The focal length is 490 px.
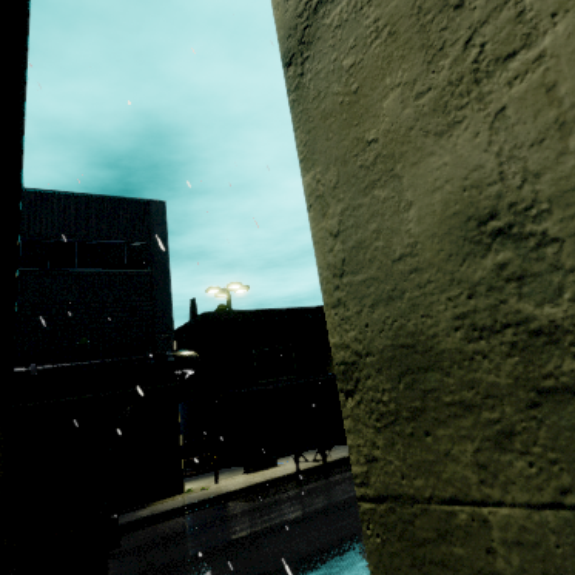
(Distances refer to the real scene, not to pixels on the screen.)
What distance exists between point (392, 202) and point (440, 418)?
0.35m

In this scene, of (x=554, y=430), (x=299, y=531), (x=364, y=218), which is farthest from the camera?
(x=299, y=531)

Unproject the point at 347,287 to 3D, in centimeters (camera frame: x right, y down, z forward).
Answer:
(12, 0, 94)

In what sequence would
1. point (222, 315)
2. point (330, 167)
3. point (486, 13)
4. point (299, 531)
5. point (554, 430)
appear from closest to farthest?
point (554, 430) → point (486, 13) → point (330, 167) → point (299, 531) → point (222, 315)

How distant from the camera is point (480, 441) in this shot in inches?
27.5

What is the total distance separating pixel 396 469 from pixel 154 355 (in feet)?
82.6

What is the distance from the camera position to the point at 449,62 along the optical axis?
710mm

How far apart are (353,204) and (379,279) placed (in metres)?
0.16

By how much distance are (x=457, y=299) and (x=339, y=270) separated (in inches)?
11.3

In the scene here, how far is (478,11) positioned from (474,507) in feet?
2.36

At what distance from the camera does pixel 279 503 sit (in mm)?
18534

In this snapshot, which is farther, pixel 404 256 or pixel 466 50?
pixel 404 256

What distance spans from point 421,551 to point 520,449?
0.86ft

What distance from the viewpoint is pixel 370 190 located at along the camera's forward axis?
0.88 meters

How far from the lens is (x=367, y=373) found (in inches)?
35.3

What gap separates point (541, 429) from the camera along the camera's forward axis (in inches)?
24.3

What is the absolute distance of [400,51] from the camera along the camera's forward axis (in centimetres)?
80

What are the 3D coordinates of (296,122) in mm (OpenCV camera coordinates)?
(24, -378, 1085)

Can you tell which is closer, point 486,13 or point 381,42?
point 486,13

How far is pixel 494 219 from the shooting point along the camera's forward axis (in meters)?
0.66

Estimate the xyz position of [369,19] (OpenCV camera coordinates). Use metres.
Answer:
(0.16, -0.51, 0.87)

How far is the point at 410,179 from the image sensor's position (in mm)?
791
